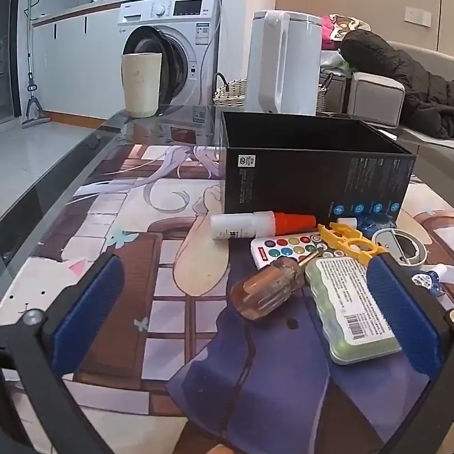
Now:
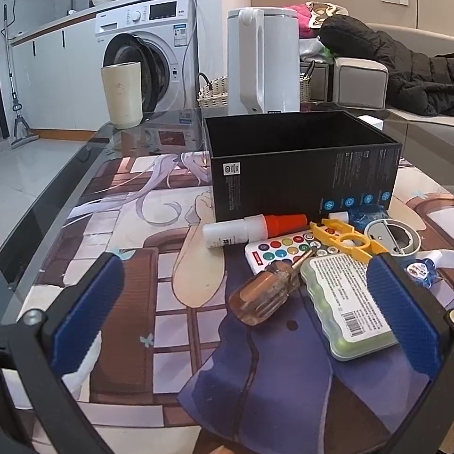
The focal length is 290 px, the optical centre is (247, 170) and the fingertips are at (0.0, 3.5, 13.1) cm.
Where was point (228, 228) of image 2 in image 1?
[236, 220]
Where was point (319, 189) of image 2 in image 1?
[331, 191]
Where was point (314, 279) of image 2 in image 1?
[319, 280]
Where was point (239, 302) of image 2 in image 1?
[241, 294]
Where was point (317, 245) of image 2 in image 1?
[323, 247]
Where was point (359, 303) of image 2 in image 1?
[362, 307]
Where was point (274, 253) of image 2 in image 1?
[280, 250]
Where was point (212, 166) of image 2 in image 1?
[227, 157]
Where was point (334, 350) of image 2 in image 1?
[334, 352]
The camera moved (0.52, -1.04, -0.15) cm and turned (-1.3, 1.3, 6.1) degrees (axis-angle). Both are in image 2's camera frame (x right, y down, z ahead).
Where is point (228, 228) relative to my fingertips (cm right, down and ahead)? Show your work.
In image 1: (236, 220)
Lens distortion: small
Corrected for the turn = (236, 220) rotated by (1.3, -1.3, -6.1) degrees = (234, 215)
Parallax in y = 215 - 228 = -13 px
Pixels from centre = 215 - 170 = 45 px
Depth = (focal length × move down - pixels from centre × move ahead) / parallax = (290 × (-1.04) - 45 × (-0.15)) / (-13) = (-301.6 - (-6.75)) / (-13) = -294.85 / (-13) = 22.7 cm
Right of the camera = (x - centre x) × depth / focal length = (228 - 247) × 22.7 / 290 = -1.5 cm
Down from the camera = (y - centre y) × depth / focal length = (228 - 170) × 22.7 / 290 = 4.5 cm
Offset = (right, down, depth) - fingertips = (-1.5, 4.5, 22.7) - (0.0, 3.5, 13.1) = (-1.5, 1.0, 9.6) cm
Would the fingertips close on that exact spot? no
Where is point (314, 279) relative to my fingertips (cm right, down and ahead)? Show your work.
In image 1: (319, 280)
Lens distortion: too large to triangulate
Depth ≈ 17.7 cm
Right of the camera ≈ 4.4 cm
Down from the camera ≈ 7.2 cm
Offset = (right, down, depth) - fingertips = (4.4, 7.2, 17.7) - (0.0, 3.5, 13.1) = (4.4, 3.7, 4.6) cm
Would the fingertips close on that exact spot? no
